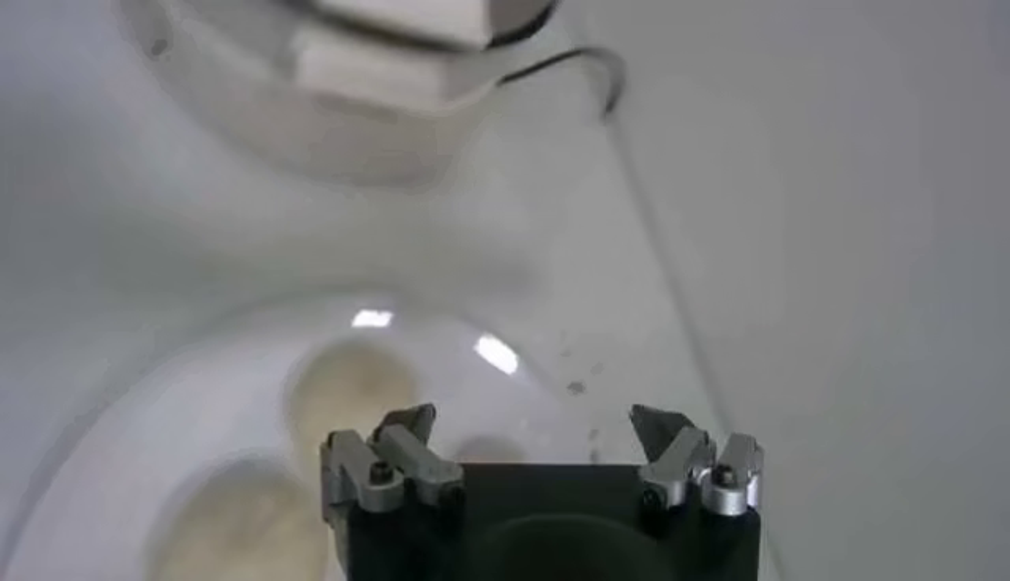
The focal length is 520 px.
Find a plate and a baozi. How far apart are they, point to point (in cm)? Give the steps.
Plate: at (144, 442), depth ≈ 27.0 cm
Baozi: at (351, 395), depth ≈ 32.4 cm
Difference in the image plane ≈ 9.4 cm
Depth difference = 32.4 - 27.0 = 5.4 cm
Total distance = √(difference in the image plane² + depth difference²) = √(9.4² + 5.4²) = 10.8 cm
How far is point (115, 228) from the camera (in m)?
0.310
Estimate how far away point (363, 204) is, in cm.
37.8
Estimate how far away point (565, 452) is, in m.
0.366
